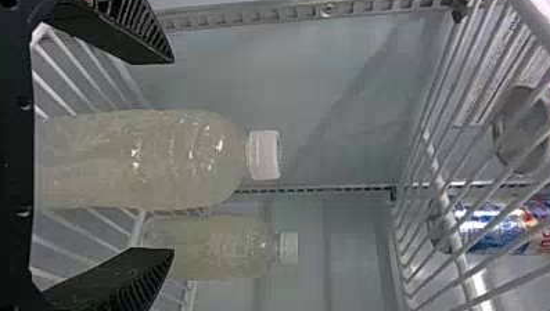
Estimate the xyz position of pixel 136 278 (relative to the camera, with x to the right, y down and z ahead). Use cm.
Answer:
(-6.1, 5.4, 13.4)

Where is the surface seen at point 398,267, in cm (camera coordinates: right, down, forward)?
(15.9, 14.5, 38.1)

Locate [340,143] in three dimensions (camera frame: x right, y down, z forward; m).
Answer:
(0.078, -0.015, 0.356)

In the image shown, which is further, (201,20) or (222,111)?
(222,111)

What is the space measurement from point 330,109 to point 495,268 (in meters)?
0.318

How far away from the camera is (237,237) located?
27.3cm

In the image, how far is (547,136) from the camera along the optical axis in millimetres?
136

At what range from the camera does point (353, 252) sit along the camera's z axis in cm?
42.4

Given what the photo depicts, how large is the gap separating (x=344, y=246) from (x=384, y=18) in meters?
0.312

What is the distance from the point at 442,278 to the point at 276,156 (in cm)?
34.4

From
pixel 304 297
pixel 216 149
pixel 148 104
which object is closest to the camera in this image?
pixel 216 149

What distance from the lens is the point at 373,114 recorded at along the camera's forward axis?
313mm

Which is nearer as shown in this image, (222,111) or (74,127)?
(74,127)

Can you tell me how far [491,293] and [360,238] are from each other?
0.850 ft

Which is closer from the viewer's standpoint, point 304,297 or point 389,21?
point 389,21

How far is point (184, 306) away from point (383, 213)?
0.998 ft

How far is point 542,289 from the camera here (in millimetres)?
367

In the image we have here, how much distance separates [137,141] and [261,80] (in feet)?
0.488

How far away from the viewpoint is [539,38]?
123 millimetres

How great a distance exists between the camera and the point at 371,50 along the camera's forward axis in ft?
0.824

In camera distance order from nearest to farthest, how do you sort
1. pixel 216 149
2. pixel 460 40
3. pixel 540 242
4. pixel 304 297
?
pixel 216 149
pixel 460 40
pixel 540 242
pixel 304 297

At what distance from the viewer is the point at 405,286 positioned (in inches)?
14.20

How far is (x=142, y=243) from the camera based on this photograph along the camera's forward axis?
28.8 cm
